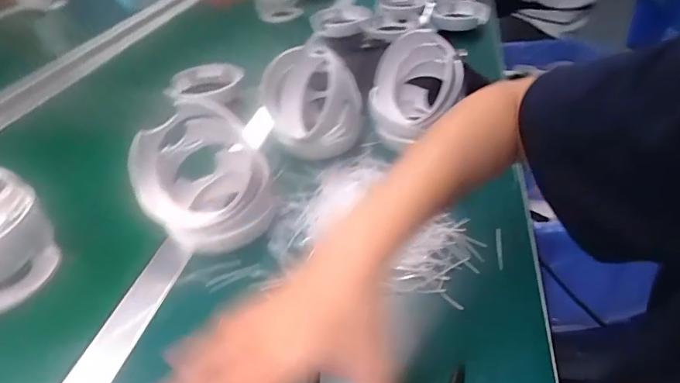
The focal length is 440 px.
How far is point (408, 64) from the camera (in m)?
0.525
